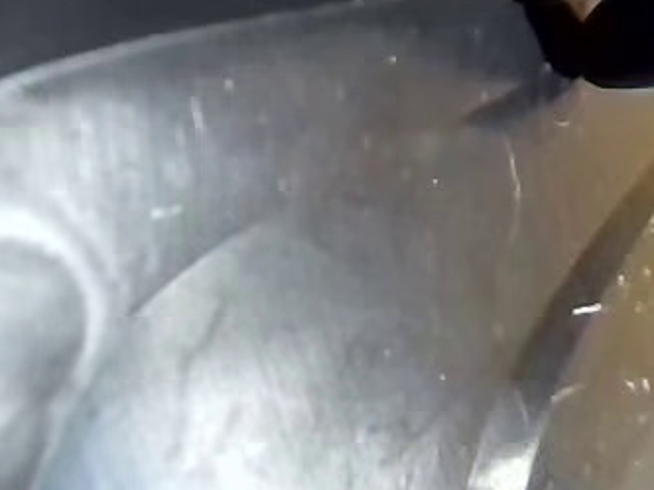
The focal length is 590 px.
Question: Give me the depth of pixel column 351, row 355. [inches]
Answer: Looks like 5.9 inches.

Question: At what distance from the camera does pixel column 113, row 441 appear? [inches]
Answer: It's about 5.2 inches away.

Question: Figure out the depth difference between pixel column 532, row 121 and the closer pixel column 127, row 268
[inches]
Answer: That's about 1.5 inches.

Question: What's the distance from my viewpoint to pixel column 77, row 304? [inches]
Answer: Estimated at 5.1 inches.

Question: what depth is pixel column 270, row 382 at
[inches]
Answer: Roughly 5.6 inches from the viewpoint.

